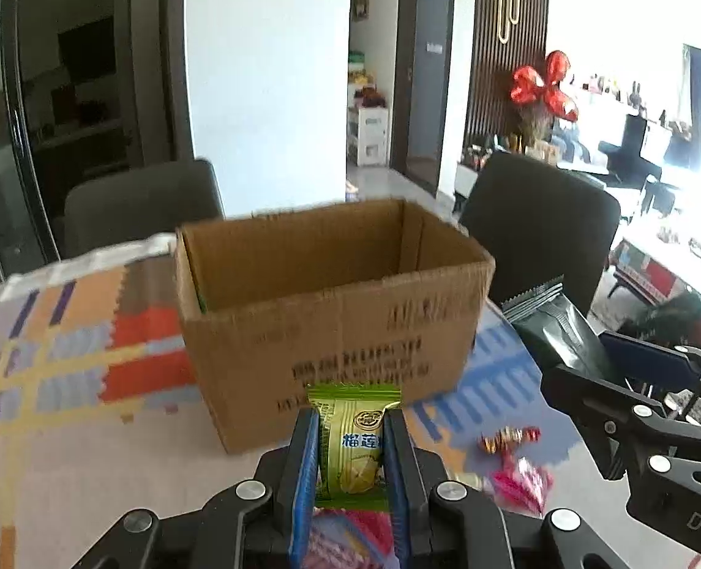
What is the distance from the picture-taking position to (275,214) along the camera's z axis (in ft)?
1.136

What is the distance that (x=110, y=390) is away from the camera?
344 millimetres

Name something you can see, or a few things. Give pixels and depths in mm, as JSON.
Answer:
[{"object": "pink packet", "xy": [526, 482], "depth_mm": 241}, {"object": "green-yellow snack", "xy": [352, 448], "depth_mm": 108}, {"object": "red-striped packet", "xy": [337, 565], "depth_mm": 210}, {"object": "table", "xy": [49, 461], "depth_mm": 256}, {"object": "box", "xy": [337, 301], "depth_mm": 239}]

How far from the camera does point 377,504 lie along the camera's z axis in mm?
105

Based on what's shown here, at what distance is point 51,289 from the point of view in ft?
1.687

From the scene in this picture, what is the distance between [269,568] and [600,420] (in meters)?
0.119

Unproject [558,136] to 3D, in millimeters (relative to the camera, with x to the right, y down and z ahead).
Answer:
(1662, -1239, 2544)

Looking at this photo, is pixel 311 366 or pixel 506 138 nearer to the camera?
pixel 311 366

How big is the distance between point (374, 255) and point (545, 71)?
284.8cm

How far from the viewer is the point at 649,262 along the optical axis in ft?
4.967

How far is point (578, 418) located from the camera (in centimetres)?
12.2

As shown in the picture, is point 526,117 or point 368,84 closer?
point 526,117

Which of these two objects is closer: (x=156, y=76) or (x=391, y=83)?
(x=156, y=76)

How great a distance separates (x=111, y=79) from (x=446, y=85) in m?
2.846

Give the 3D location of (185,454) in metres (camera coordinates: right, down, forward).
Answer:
(-0.150, 0.149, 0.289)

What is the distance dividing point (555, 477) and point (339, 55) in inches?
57.88

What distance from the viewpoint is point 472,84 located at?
7.328 ft

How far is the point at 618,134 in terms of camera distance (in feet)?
9.139
